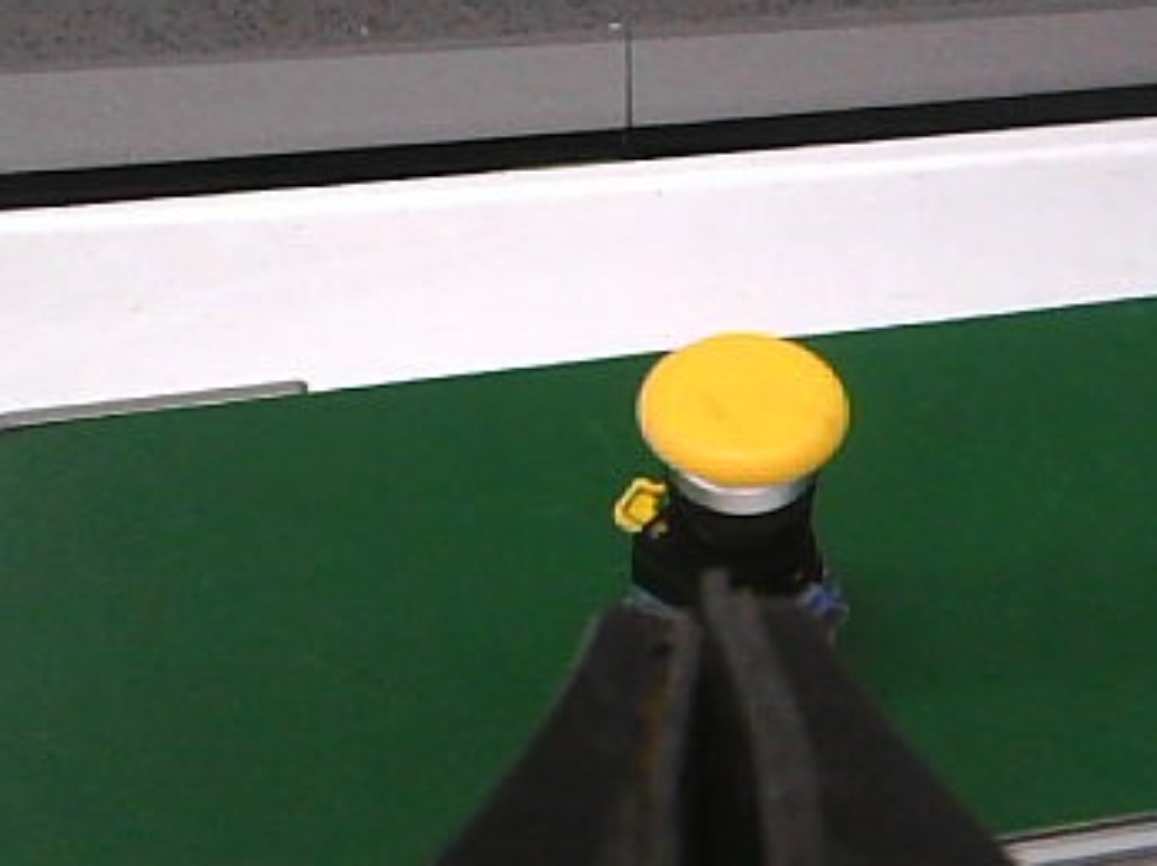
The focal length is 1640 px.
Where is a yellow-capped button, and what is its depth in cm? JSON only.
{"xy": [744, 409], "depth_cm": 30.3}
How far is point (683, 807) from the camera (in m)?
0.099
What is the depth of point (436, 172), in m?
0.610
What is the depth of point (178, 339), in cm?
52.5
